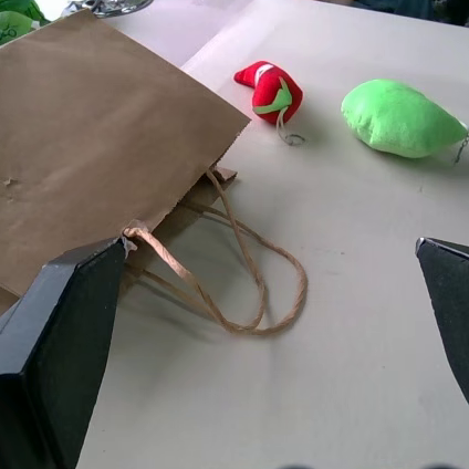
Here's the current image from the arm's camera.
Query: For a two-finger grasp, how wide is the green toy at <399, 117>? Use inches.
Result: 2.2 in
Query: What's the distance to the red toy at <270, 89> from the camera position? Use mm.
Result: 386 mm
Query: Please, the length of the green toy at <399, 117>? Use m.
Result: 0.113 m
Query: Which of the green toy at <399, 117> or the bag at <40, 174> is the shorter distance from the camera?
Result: The bag
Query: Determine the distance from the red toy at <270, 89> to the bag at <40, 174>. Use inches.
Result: 8.6 in
